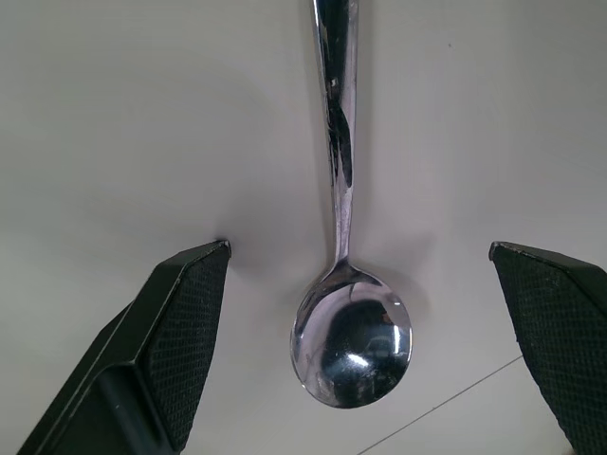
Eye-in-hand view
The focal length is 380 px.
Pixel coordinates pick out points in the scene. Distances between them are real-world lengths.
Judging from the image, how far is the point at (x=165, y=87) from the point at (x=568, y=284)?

approx 9.0 cm

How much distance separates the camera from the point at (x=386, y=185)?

About 10.9 cm.

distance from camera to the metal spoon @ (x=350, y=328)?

Roughly 10.8 cm from the viewpoint.

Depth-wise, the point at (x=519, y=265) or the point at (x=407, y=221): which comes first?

The point at (x=519, y=265) is the nearer one.

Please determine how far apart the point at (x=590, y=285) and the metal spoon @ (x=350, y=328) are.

5.9 cm

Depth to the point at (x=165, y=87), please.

I'd say 7.9 cm.

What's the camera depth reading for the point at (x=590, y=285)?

Estimated at 6.8 cm.

